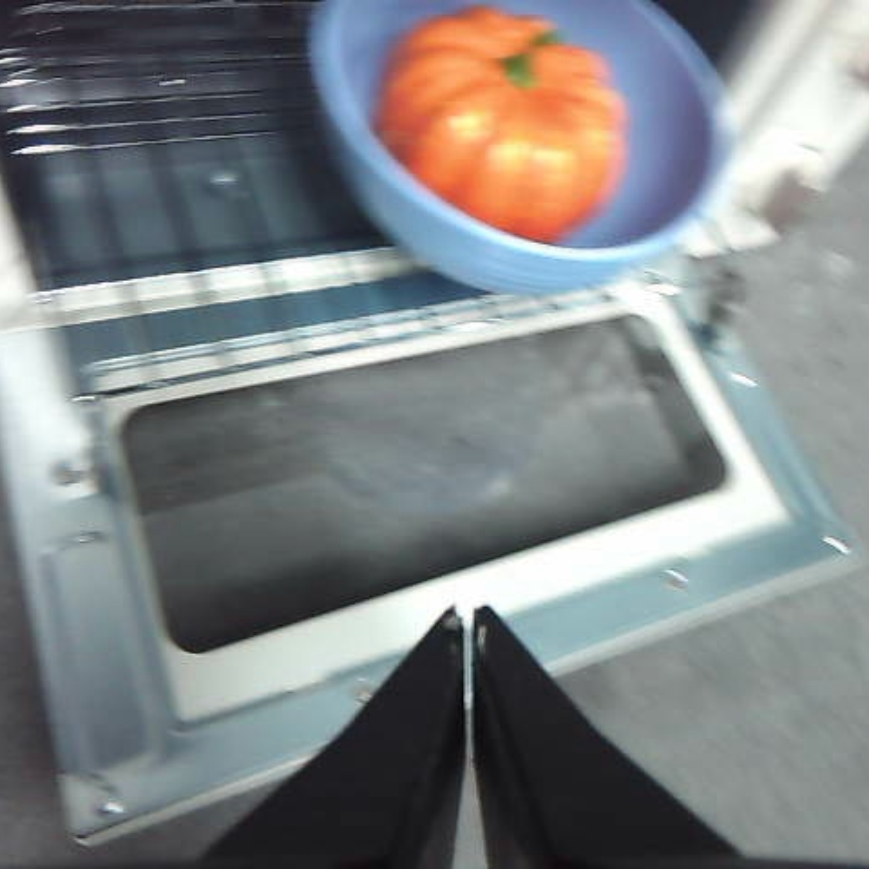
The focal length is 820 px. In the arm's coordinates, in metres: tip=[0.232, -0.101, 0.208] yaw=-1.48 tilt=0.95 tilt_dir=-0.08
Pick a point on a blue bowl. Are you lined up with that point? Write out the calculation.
Blue bowl: pixel (663, 76)
Going straight down, the gripper lands at: (349, 818)
Gap right in the image ≈ 0.082 m
Gap up in the image ≈ 0.230 m
Image right, in the arm's axes = (cos(yaw), sin(yaw)) = (cos(-1.48), sin(-1.48)) = (0.091, -0.996)
Image up, in the arm's axes = (-sin(yaw), cos(yaw)) = (0.996, 0.091)
Move = gap right × image right + gap up × image up = 0.082 × (0.091, -0.996) + 0.230 × (0.996, 0.091) = (0.237, -0.061) m
Goal = tip + move = (0.232, -0.101) + (0.237, -0.061) = (0.469, -0.162) m
Distance to move = √(0.237² + (-0.061)²) = 0.245 m
Lined up (within 0.02 m)? 0.245 ≥ 0.02, so no
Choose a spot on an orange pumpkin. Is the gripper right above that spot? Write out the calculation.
Orange pumpkin: pixel (502, 116)
Going straight down, the gripper lands at: (349, 818)
Gap right in the image ≈ 0.017 m
Gap up in the image ≈ 0.171 m
Image right, in the arm's axes = (cos(yaw), sin(yaw)) = (cos(-1.48), sin(-1.48)) = (0.091, -0.996)
Image up, in the arm's axes = (-sin(yaw), cos(yaw)) = (0.996, 0.091)
Move = gap right × image right + gap up × image up = 0.017 × (0.091, -0.996) + 0.171 × (0.996, 0.091) = (0.172, -0.001) m
Goal = tip + move = (0.232, -0.101) + (0.172, -0.001) = (0.404, -0.102) m
Distance to move = √(0.172² + (-0.001)²) = 0.172 m
Lined up (within 0.02 m)? 0.172 ≥ 0.02, so no
